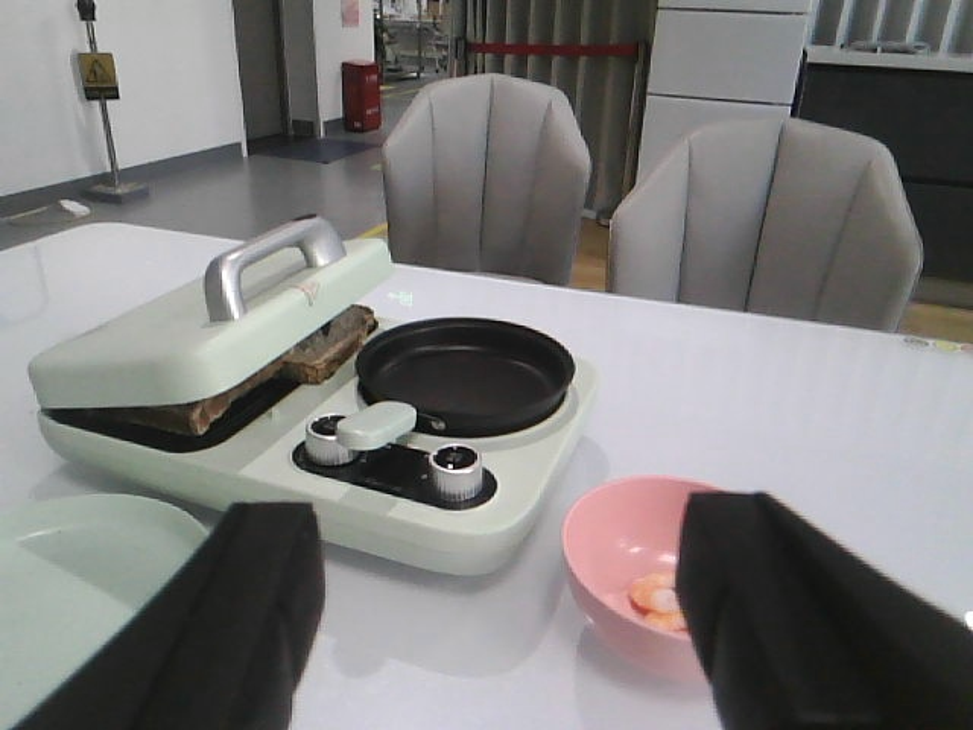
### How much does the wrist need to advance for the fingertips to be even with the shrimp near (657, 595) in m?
~0.247 m

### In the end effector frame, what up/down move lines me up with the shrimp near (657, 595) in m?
down by 0.205 m

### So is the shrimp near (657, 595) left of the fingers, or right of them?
right

